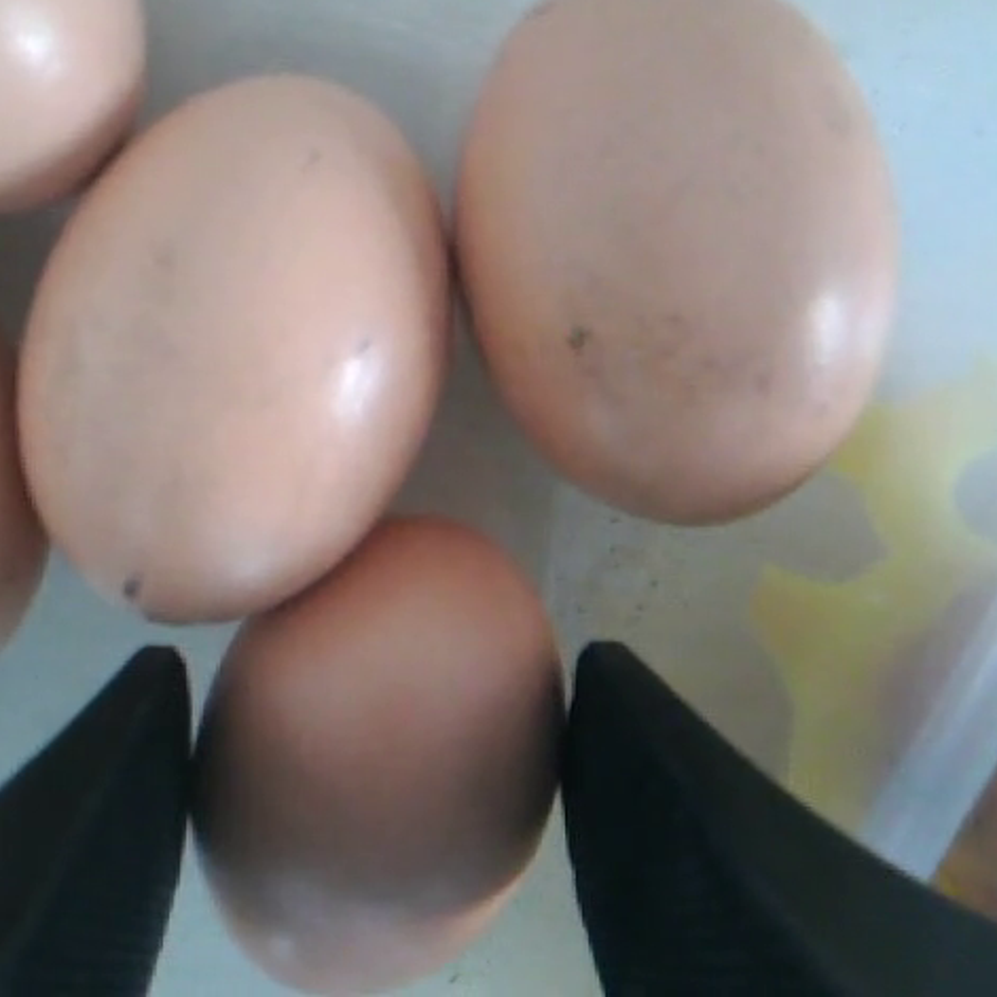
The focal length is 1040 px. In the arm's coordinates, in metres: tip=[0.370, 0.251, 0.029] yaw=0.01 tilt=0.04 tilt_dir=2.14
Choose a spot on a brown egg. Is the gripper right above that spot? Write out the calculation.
Brown egg: pixel (678, 240)
Where the gripper would land: (386, 721)
Error right in the picture ≈ 0.025 m
Error up in the picture ≈ 0.057 m
Picture right, in the arm's axes = (cos(yaw), sin(yaw)) = (cos(0.01), sin(0.01)) = (1.000, 0.010)
Picture up, in the arm's axes = (-sin(yaw), cos(yaw)) = (-0.010, 1.000)
Move = error right × picture right + error up × picture up = 0.025 × (1.000, 0.010) + 0.057 × (-0.010, 1.000) = (0.024, 0.057) m
Target = tip + move = (0.370, 0.251) + (0.024, 0.057) = (0.394, 0.308) m
Length of the move = √(0.024² + 0.057²) = 0.062 m
Lined up (within 0.02 m)? 0.062 ≥ 0.02, so no
